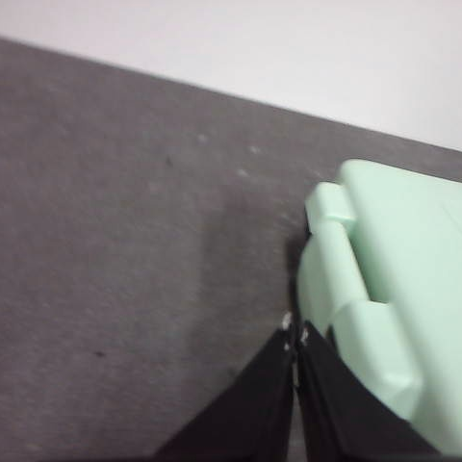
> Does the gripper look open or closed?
It looks closed, with its dark fingertips almost touching.
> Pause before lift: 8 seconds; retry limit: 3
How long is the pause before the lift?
8 seconds
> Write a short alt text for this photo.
Mint-green plastic object near a dark gripper
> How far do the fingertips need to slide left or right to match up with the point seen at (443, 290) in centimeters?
Right 7.5 cm
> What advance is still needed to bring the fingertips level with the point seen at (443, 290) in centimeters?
9.7 cm
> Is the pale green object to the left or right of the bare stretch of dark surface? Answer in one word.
Right
